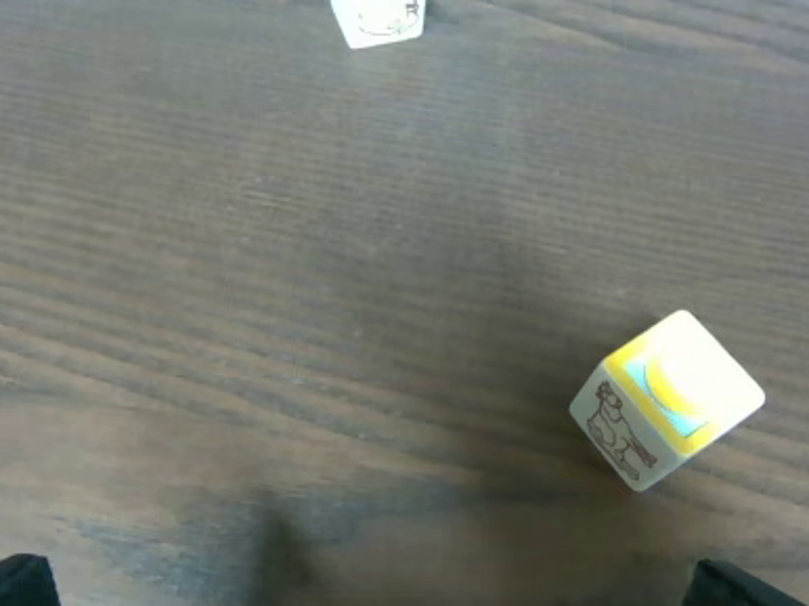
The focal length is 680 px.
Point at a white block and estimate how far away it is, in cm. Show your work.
Position in the image: (667, 395)
Edges: (597, 446), (725, 350)
Size in the image = sqrt((725 - 597)^2 + (446 - 350)^2) = 160 px
Real size ≈ 4.0 cm
Depth = focal length * real size / size in the image = 680 * 4.0 / 160 = 17.0 cm
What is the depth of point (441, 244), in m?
0.221
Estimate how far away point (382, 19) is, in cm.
25.4
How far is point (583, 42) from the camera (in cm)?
26.5
